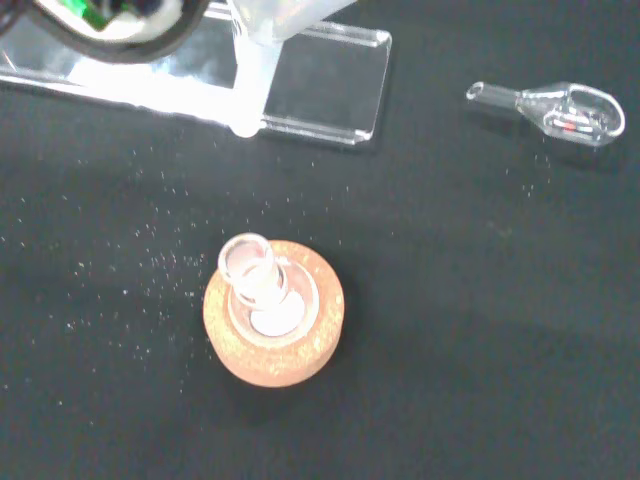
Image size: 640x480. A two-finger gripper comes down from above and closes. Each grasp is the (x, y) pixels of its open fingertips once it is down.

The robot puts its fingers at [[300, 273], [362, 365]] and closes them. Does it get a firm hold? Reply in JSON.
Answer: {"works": false, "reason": "slips"}

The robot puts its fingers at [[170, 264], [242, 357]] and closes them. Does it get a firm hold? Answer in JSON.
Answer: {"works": false, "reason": "slips"}

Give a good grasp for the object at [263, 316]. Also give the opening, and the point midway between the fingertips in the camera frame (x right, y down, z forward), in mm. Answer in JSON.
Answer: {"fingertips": [[201, 270], [271, 235]], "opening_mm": 40, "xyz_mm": [-44, 6, 314]}

